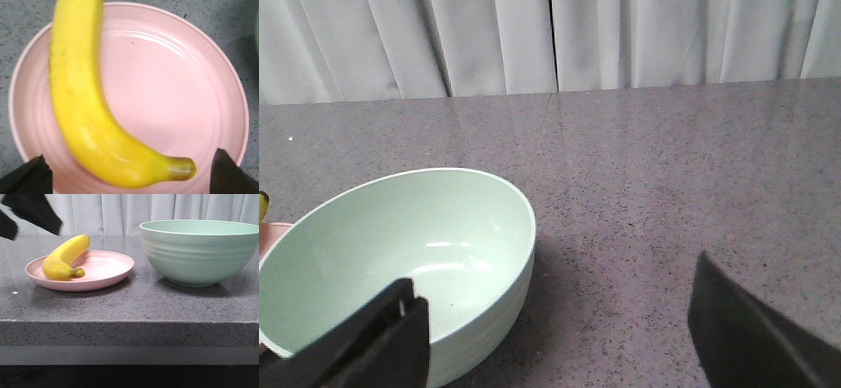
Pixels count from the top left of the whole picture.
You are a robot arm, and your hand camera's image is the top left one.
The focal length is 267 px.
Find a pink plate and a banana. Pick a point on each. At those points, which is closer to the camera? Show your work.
Pink plate: pixel (193, 109), depth: about 24.9 cm
Banana: pixel (86, 104), depth: about 18.3 cm
Comparison: 18.3 < 24.9
Answer: banana
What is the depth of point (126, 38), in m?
0.258
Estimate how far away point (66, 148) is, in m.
0.204
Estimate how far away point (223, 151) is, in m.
0.111
